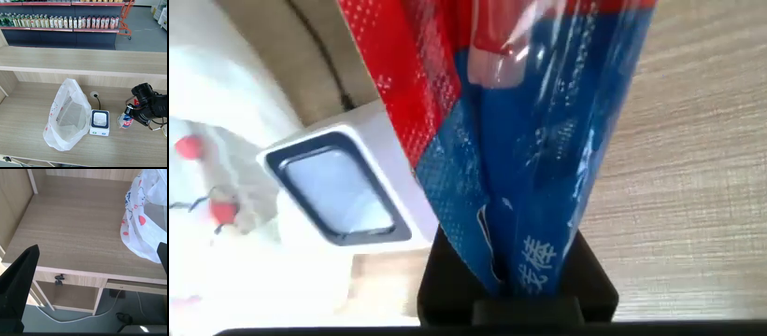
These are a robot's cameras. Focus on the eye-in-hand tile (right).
For the scanner at [342, 191] and the surface at [279, 55], which is farther from the camera?
A) the surface at [279, 55]
B) the scanner at [342, 191]
A

Report the point-to-point distance between the scanner at [342, 191] and the surface at [609, 247].
A) 12.7 cm
B) 19.0 cm
B

What's the range from the camera to the surface at [626, 196]?
A) 32.2 cm
B) 20.2 cm
B

Estimate the true distance between the surface at [626, 196] and the surface at [356, 149].
A) 17.6 cm
B) 12.3 cm
A

